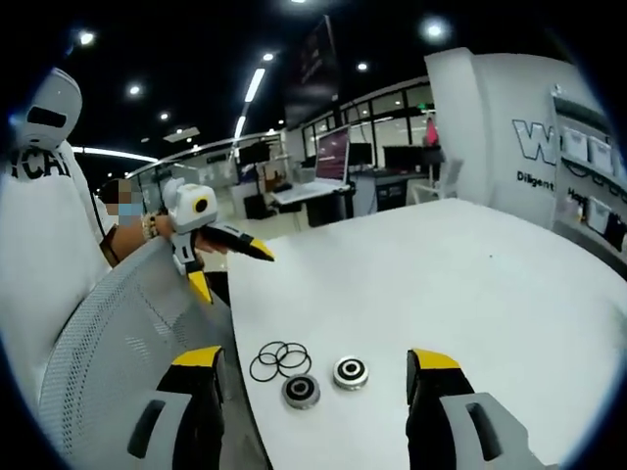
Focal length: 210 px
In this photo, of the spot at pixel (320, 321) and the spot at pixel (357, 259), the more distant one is the spot at pixel (357, 259).
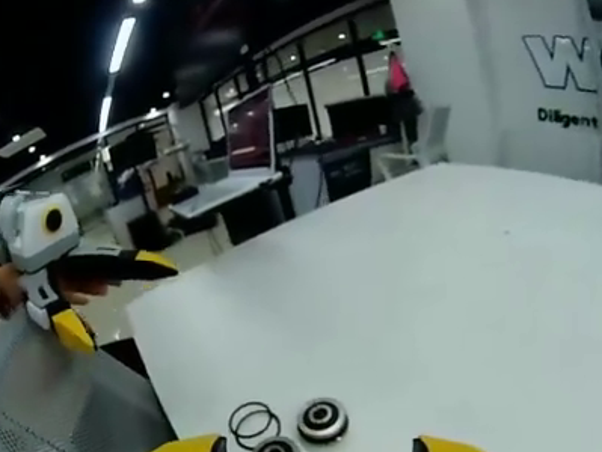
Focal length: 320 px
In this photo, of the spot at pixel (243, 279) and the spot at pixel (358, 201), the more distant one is the spot at pixel (358, 201).
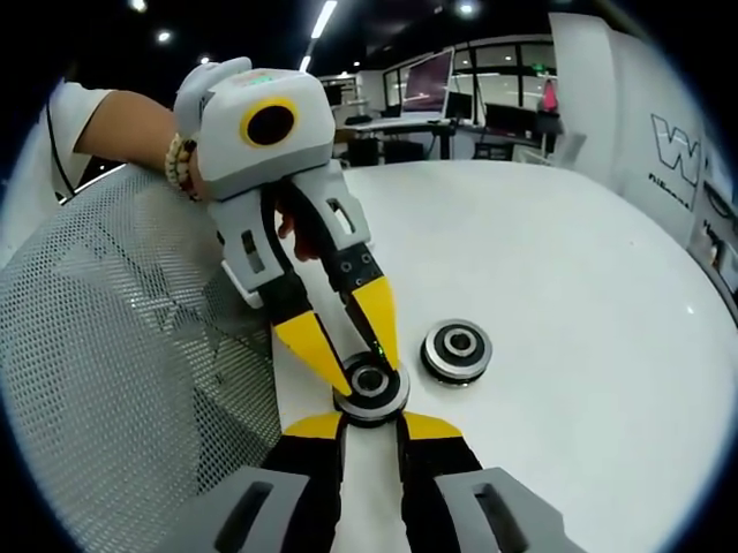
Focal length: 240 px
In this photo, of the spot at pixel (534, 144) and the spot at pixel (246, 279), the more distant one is the spot at pixel (534, 144).
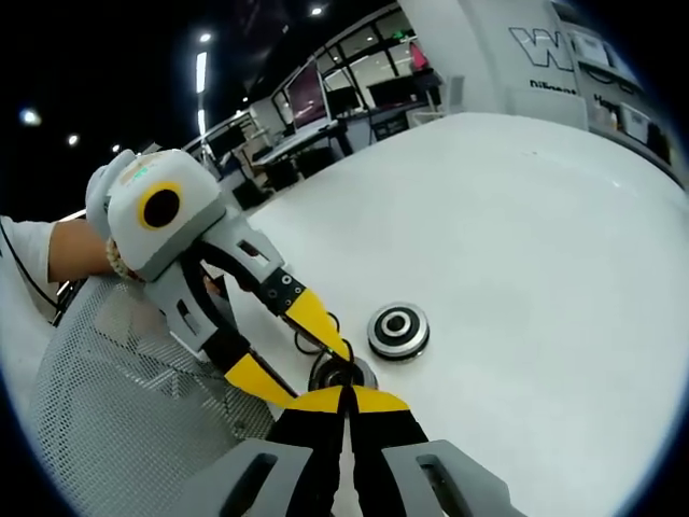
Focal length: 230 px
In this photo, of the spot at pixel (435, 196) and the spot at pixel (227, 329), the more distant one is the spot at pixel (435, 196).
